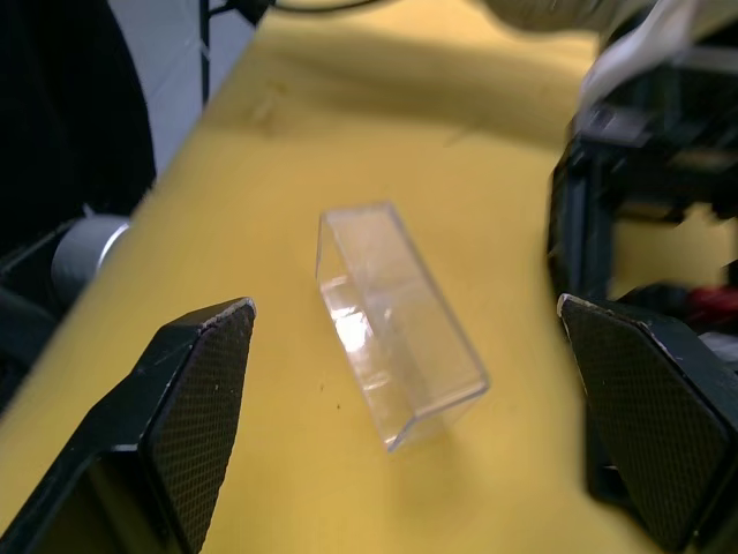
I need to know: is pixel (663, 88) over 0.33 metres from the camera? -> no
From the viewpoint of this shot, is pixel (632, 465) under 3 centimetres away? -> no
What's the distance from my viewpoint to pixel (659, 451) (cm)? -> The depth is 7 centimetres.
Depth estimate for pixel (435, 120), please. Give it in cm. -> Somewhere near 21 centimetres.
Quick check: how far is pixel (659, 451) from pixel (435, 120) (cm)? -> Best guess: 17 centimetres.
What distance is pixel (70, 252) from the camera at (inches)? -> Estimated at 12 inches.
